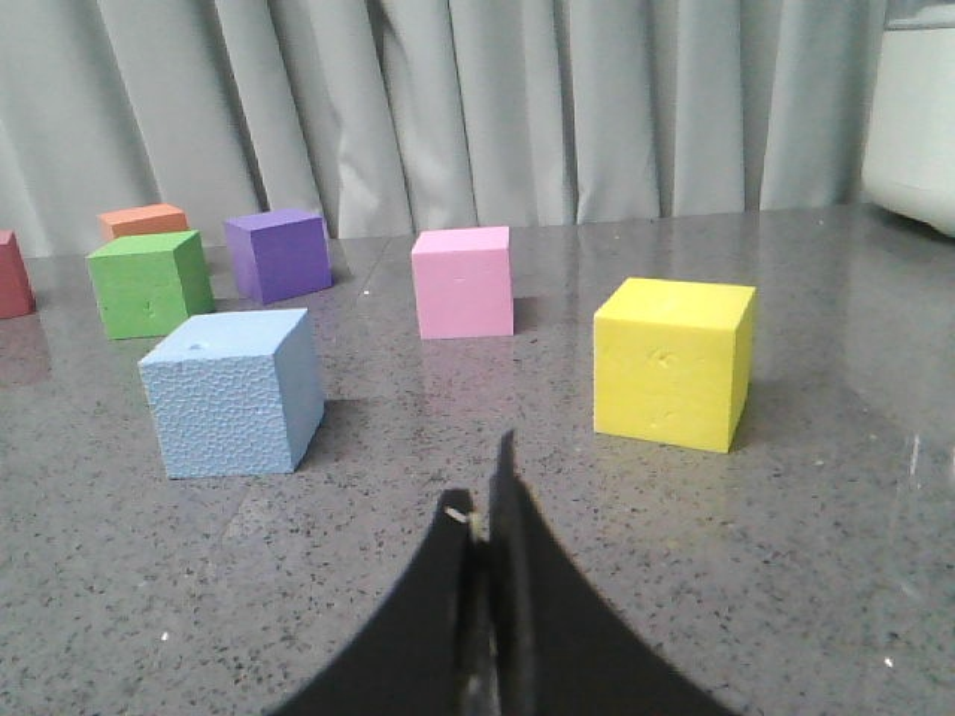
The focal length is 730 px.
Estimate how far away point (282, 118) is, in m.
0.735
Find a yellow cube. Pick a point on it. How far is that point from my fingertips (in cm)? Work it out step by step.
Where the fingertips would meet: pixel (491, 542), depth ≈ 11.7 cm
Yellow cube: pixel (675, 364), depth ≈ 32.3 cm
Ahead = object depth - fingertip depth = 32.3 - 11.7 = 20.6 cm
Right of the fingertips ≈ 8.6 cm
Down from the fingertips ≈ -2.1 cm
Straight-line distance = sqrt(ahead^2 + right^2 + down^2) = sqrt(20.6^2 + 8.6^2 + (-2.1)^2) = 22.4 cm
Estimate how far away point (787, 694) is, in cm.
20.8
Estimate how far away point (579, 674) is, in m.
0.067
